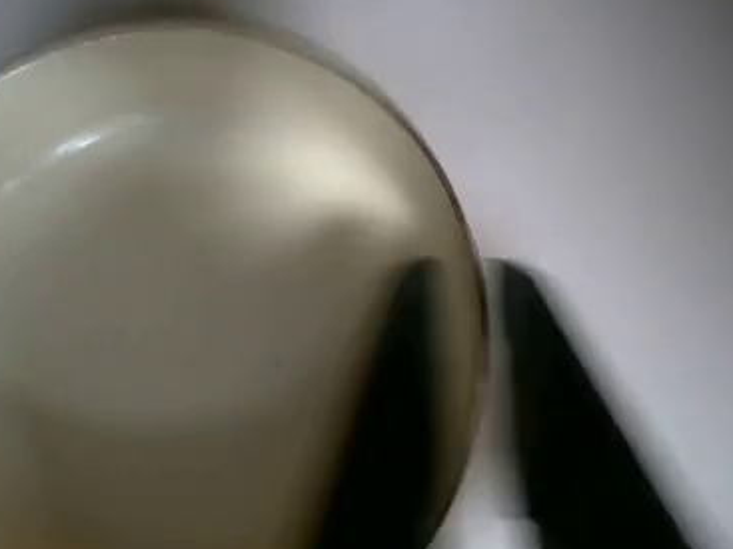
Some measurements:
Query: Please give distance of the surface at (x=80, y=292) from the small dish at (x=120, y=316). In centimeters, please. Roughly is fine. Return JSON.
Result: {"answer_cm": 1}
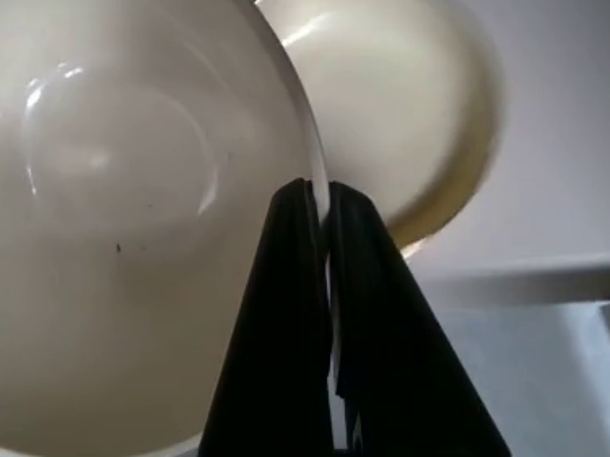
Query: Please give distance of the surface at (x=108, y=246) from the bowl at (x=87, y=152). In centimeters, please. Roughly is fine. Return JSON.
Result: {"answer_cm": 3}
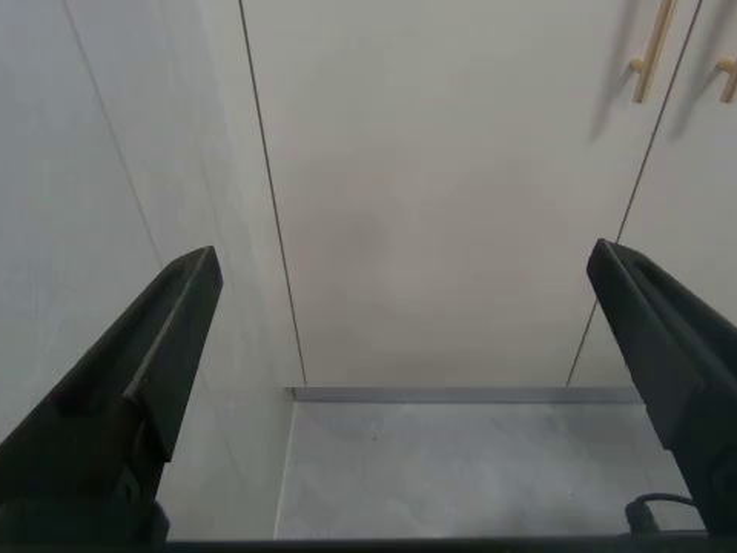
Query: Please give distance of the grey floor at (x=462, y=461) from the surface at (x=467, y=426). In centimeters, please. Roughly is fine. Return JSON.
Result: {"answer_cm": 6}
